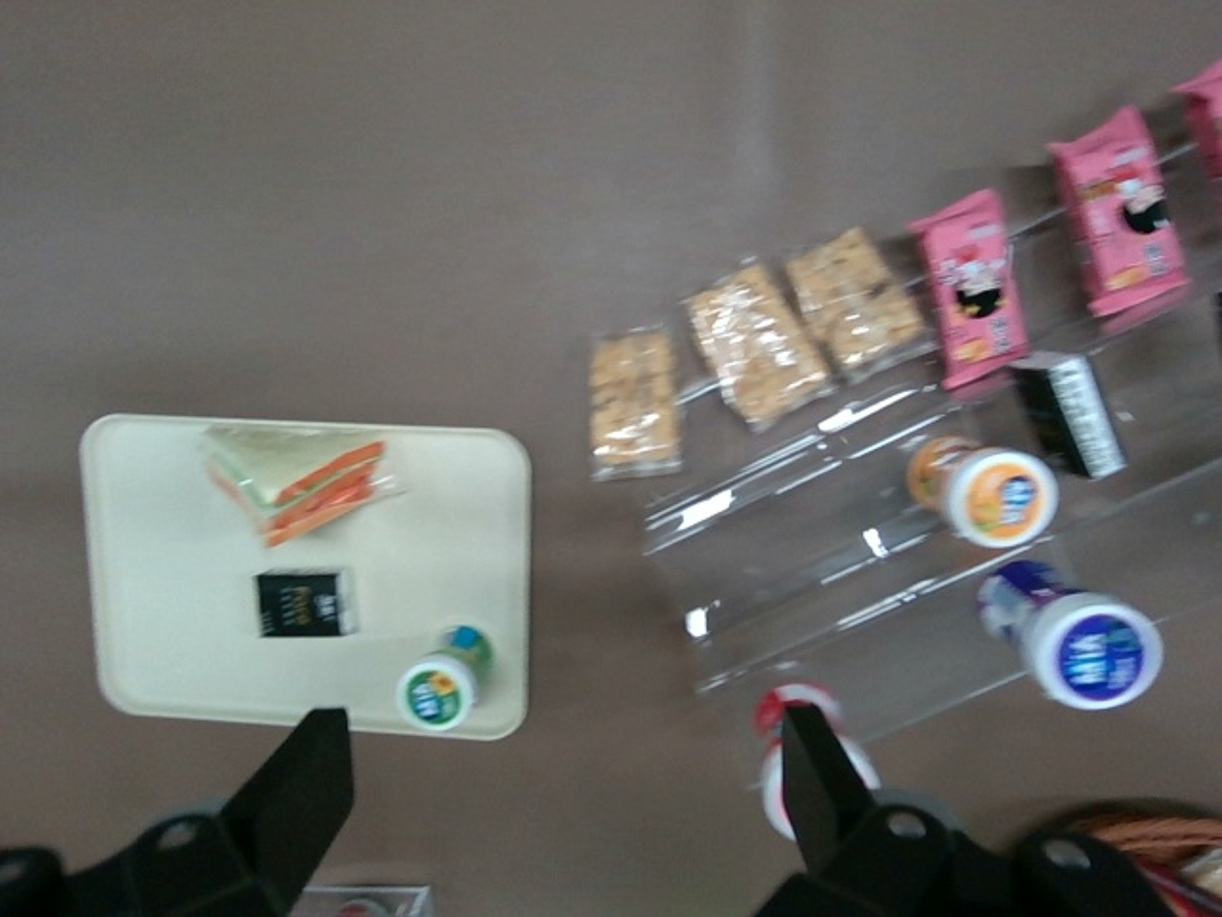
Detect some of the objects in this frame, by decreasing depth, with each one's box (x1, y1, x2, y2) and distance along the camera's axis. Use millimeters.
white plastic tray: [82, 415, 531, 739], 627 mm
black small box: [256, 569, 355, 636], 596 mm
clear acrylic display rack: [642, 147, 1222, 774], 590 mm
white round container: [395, 653, 477, 732], 542 mm
clear cracker packet: [590, 327, 682, 481], 535 mm
clear cracker packet: [685, 262, 834, 430], 530 mm
clear cracker packet: [785, 227, 930, 382], 521 mm
wrapped sandwich: [204, 424, 386, 546], 518 mm
pink snack packet: [911, 189, 1029, 388], 484 mm
pink snack packet: [1048, 107, 1188, 315], 472 mm
black small box: [1010, 352, 1127, 480], 421 mm
white round container: [939, 449, 1058, 548], 405 mm
white round container: [980, 562, 1163, 711], 354 mm

